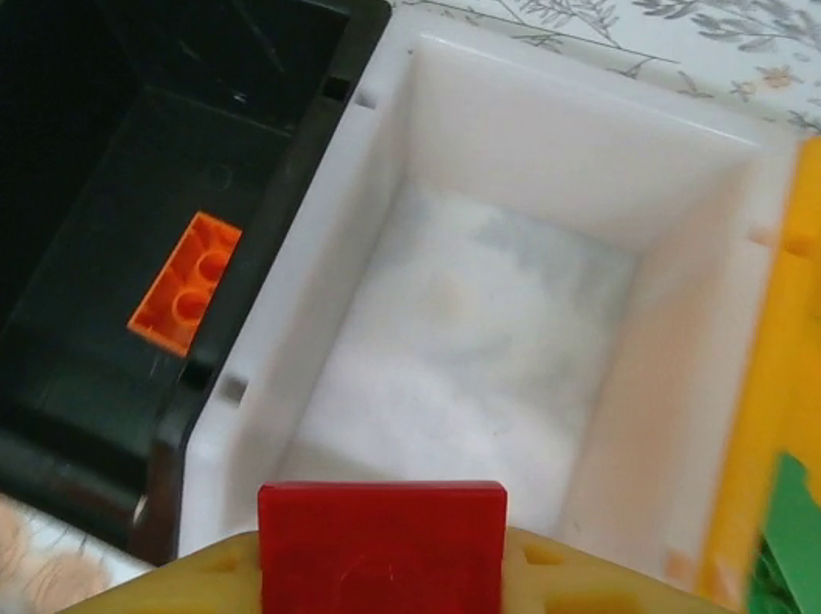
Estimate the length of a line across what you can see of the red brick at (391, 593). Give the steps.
Actual size ≈ 2.8 cm
Edge pixels: (263, 593), (500, 593)
Size in the image = 500 - 263 = 237 px
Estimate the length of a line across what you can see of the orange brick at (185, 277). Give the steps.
Actual size ≈ 5.0 cm
Edge pixels: (155, 344), (214, 217)
Size in the image = √((214 - 155)² + (344 - 217)²) = 140 px
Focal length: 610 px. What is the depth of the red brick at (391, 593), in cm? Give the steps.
Distance from the camera = focal length × actual size / size in the image = 610 × 2.8 / 237 = 7.2 cm
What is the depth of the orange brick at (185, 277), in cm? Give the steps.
Distance from the camera = focal length × actual size / size in the image = 610 × 5.0 / 140 = 21.8 cm
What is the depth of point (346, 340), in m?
0.229
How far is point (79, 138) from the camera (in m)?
0.233
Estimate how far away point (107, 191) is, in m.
0.247
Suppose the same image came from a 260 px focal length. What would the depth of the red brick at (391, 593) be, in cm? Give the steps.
Distance from the camera = focal length × actual size / size in the image = 260 × 2.8 / 237 = 3.1 cm
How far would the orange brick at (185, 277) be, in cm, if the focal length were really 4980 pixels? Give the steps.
Distance from the camera = focal length × actual size / size in the image = 4980 × 5.0 / 140 = 177.9 cm
